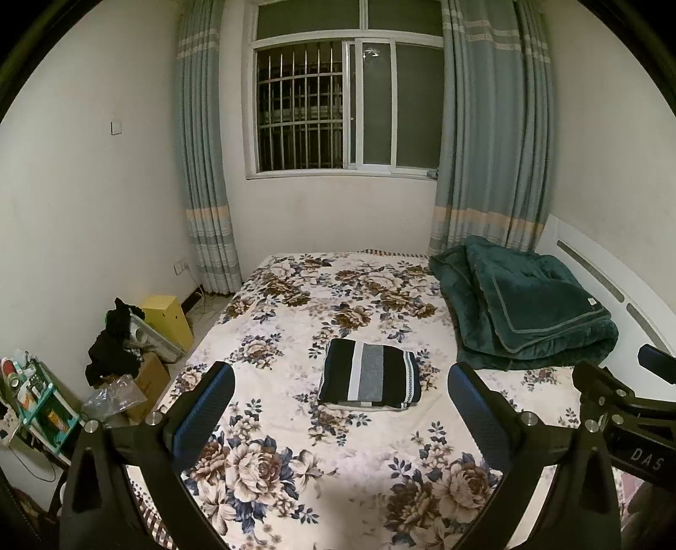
Identify whichever of the spot at pixel (176, 351) and the spot at pixel (541, 361) lies farther from the camera. The spot at pixel (176, 351).
Which object has the greater depth, the spot at pixel (290, 277) or the striped garment at pixel (369, 374)? That would be the spot at pixel (290, 277).
Determine the distance from the spot at pixel (561, 279) to the striped garment at pixel (369, 374). Answer in inches. Straight line: 44.1 inches.
camera to the spot at pixel (561, 279) longer than camera to the spot at pixel (352, 72)? True or false? false
So how far away from us is the spot at pixel (432, 88) in this picture in inches? 49.1 inches, roughly.
Estimate depth: the spot at pixel (378, 318). Answer in inches. Around 41.6 inches.
How distant is the spot at pixel (176, 351) from the spot at pixel (378, 318) in inches? My estimate is 49.5 inches.
